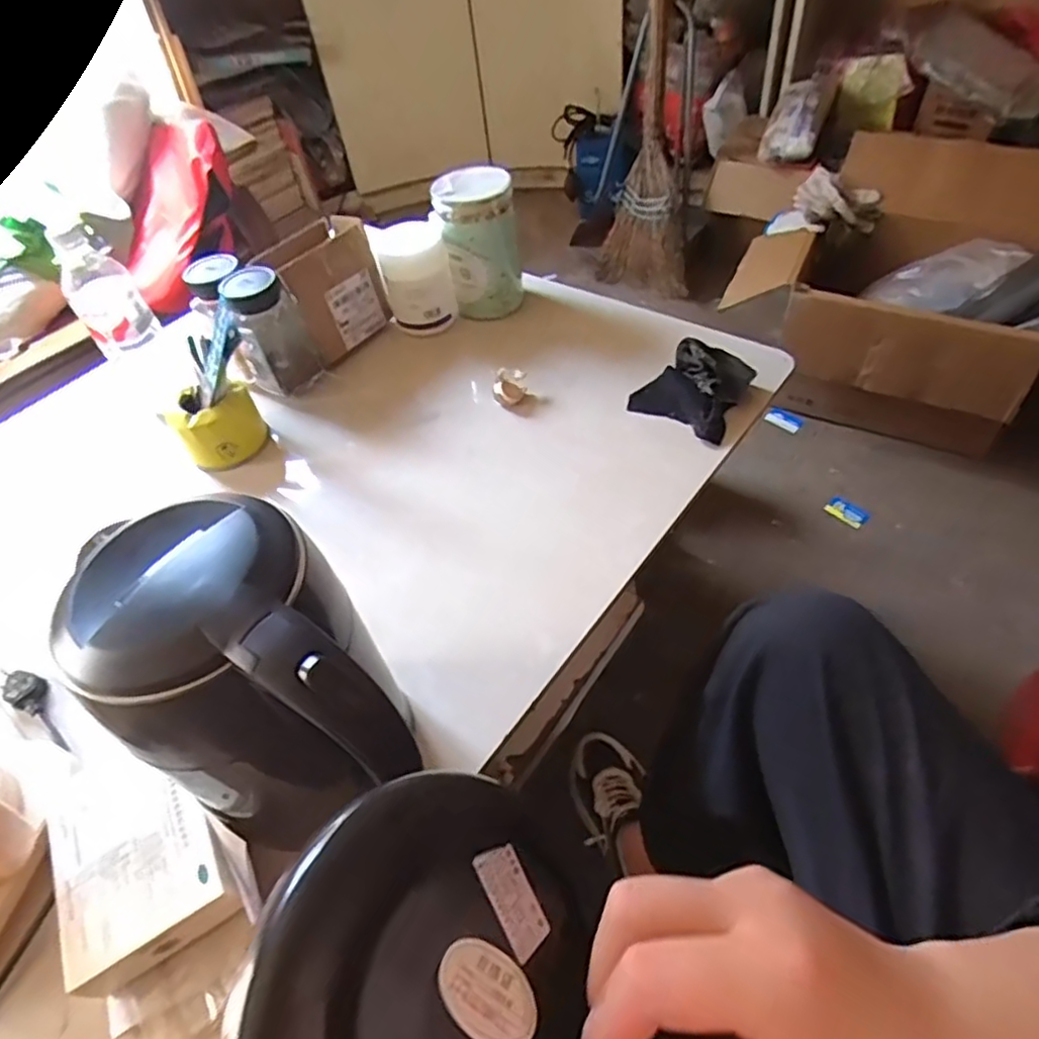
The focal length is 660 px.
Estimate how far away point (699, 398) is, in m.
0.70
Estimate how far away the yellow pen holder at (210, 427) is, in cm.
75.7
